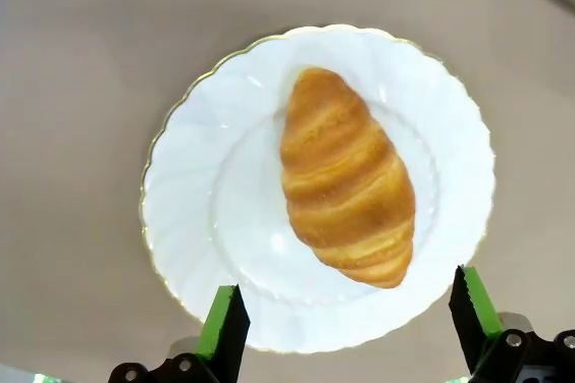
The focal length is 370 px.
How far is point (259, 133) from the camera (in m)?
0.19
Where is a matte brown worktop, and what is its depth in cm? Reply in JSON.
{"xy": [71, 35], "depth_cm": 15.6}
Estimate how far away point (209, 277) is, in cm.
22.1
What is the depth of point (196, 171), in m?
0.19
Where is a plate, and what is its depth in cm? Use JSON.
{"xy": [195, 209], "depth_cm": 20.1}
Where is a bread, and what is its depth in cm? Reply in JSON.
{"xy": [346, 178], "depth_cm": 17.4}
